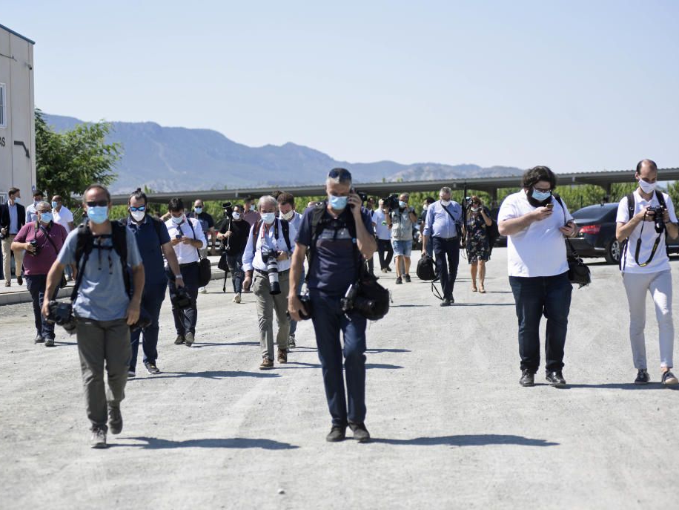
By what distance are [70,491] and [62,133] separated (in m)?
57.9

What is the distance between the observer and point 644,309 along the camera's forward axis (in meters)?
9.17

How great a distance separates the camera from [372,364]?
10.7 metres

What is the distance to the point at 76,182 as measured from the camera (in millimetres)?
54874

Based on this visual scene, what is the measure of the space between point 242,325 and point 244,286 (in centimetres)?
426

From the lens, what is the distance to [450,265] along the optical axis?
1688 cm

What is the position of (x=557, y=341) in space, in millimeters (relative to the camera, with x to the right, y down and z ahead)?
(1997, 789, 9090)

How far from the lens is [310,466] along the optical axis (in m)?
6.34

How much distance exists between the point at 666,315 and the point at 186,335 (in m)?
6.24

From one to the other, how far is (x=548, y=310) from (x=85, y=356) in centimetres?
421

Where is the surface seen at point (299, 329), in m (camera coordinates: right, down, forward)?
(-0.58, 1.08, 14.39)

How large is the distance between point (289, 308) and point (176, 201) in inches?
229

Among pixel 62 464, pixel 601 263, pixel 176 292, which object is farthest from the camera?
pixel 601 263

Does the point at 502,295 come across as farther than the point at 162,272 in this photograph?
Yes

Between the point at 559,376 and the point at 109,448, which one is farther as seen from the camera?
the point at 559,376

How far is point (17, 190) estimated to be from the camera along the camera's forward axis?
862 inches

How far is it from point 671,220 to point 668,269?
611 millimetres

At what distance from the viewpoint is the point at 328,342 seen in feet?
23.9

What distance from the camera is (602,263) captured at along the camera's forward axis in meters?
26.8

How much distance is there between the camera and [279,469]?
6269 mm

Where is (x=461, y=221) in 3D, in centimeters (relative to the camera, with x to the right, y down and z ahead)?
(210, -57, 1702)

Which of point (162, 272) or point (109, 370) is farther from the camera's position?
point (162, 272)

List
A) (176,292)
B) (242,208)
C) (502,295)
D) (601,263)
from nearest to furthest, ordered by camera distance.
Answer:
(176,292) < (502,295) < (242,208) < (601,263)
